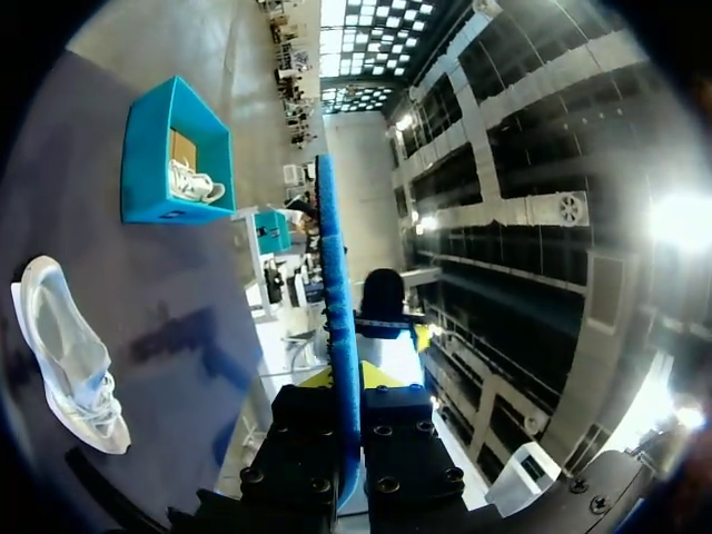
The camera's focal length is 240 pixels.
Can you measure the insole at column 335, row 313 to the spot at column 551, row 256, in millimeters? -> Roughly 5443 millimeters
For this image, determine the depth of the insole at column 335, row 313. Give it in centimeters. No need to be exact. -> Roughly 7 centimeters
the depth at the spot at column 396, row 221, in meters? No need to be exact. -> Roughly 8.56 meters
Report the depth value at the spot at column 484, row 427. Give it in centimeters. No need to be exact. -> Roughly 541 centimeters
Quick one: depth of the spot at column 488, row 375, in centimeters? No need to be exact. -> Roughly 547 centimeters
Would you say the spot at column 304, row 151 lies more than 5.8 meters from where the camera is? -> Yes
